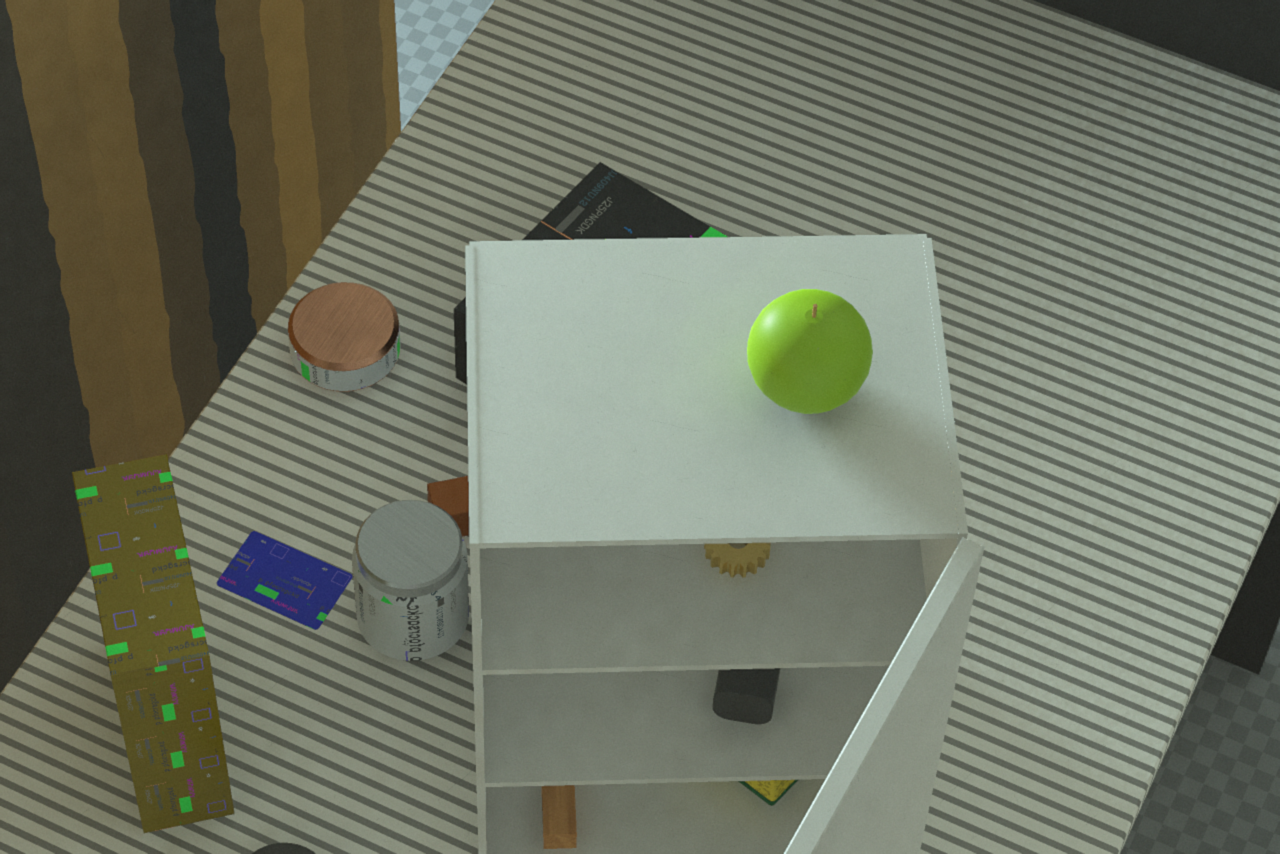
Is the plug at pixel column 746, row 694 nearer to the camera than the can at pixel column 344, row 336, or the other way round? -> The plug
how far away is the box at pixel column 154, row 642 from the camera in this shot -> 6.7 feet
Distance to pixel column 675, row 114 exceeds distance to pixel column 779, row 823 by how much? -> 1.3 feet
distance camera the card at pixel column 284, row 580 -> 7.6 feet
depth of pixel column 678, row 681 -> 6.9 feet
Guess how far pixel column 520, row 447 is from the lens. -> 6.1 feet
